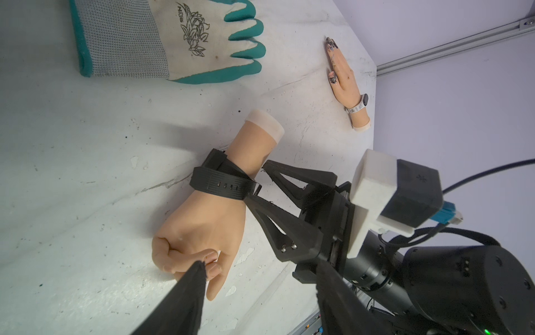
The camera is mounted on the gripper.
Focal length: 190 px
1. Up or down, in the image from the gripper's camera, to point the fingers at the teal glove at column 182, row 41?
up
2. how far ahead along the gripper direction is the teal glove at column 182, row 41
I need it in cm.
18.2 centimeters
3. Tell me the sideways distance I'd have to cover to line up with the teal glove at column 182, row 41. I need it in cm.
8.9 centimeters to the left
